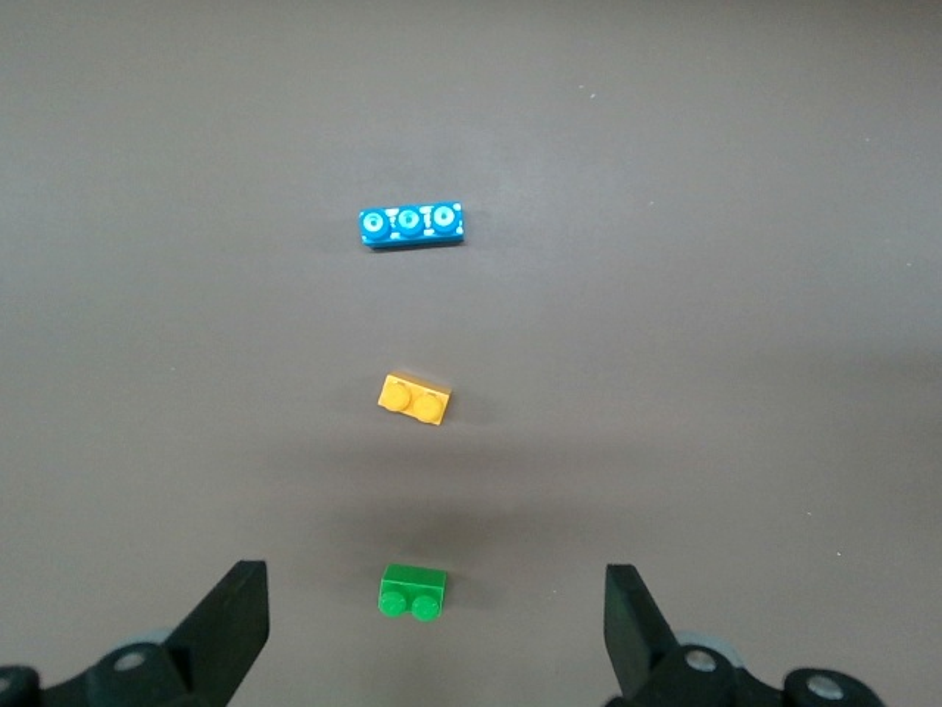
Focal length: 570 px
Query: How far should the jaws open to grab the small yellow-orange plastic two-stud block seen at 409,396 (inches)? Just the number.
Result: 1.5
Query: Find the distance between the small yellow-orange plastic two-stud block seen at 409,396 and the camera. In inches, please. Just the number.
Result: 21.1
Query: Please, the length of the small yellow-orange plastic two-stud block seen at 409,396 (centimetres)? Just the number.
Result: 6.2
